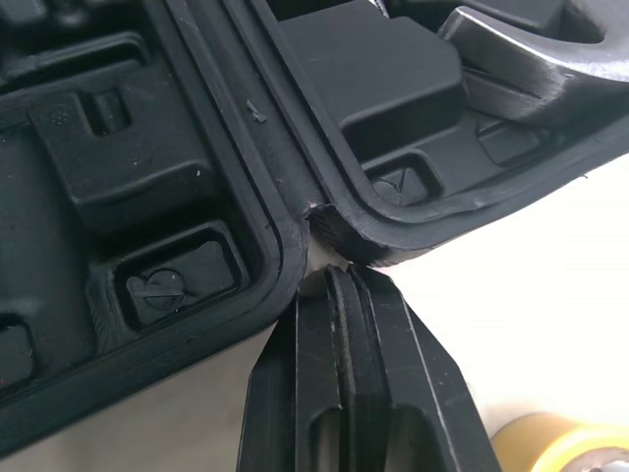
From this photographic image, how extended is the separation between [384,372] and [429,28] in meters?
0.103

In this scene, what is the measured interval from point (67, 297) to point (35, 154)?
0.114ft

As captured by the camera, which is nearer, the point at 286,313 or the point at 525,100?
the point at 286,313

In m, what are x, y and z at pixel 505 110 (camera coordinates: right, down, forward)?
(0.054, -0.036, 0.108)

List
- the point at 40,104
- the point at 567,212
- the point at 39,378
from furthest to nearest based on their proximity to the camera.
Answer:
the point at 567,212 → the point at 40,104 → the point at 39,378

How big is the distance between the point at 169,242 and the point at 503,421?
95mm

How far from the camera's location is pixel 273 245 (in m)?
0.077

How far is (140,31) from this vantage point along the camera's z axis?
3.95 inches

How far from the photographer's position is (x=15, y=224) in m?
0.082

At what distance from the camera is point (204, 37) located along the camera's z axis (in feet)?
0.314

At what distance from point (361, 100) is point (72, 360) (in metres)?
0.084

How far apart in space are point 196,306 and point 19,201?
4.7 cm

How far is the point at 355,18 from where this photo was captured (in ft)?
0.339

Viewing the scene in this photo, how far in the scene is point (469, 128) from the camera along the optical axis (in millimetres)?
106

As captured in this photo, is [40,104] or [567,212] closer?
[40,104]

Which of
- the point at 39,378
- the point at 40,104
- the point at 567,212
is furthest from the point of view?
the point at 567,212

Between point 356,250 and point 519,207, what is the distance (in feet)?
0.130

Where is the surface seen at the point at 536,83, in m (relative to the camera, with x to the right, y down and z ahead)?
(0.060, -0.041, 0.101)

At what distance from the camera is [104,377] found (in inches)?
2.66

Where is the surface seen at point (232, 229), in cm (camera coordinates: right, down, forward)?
(-1.8, -0.2, 8.5)

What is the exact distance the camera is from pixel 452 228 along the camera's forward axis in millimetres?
85

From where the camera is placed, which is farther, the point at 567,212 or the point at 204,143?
the point at 567,212

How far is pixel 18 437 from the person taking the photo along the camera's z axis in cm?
6.3
